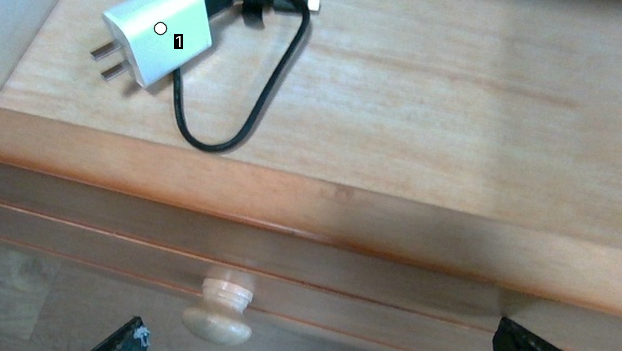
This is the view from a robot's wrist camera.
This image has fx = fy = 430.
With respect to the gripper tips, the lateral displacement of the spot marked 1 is 6.5 centimeters left.
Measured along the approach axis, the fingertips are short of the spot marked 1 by 14.9 centimeters.
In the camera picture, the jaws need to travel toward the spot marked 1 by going up.
